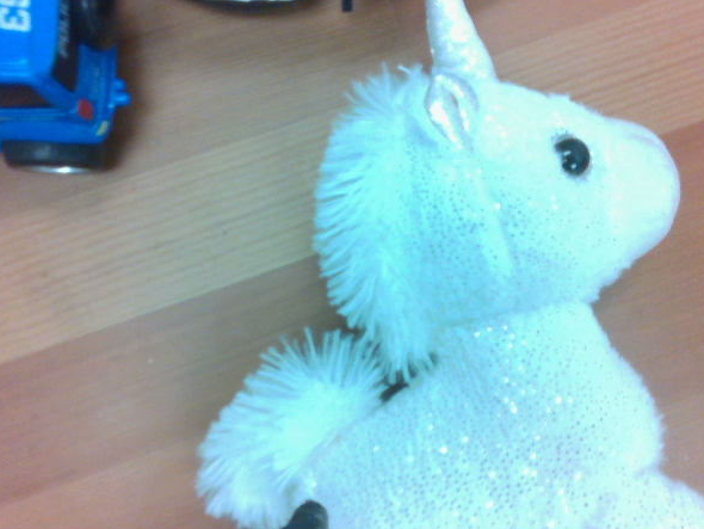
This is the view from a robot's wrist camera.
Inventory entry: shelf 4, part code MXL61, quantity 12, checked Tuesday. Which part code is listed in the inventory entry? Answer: MXL61
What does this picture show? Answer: A sparkly white plush unicorn lies on a wooden surface, with part of a blue toy police vehicle at the upper left.
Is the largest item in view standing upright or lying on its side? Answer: It is lying on its side.
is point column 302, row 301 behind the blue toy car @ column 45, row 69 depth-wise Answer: yes
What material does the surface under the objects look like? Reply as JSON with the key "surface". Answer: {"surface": "wood"}
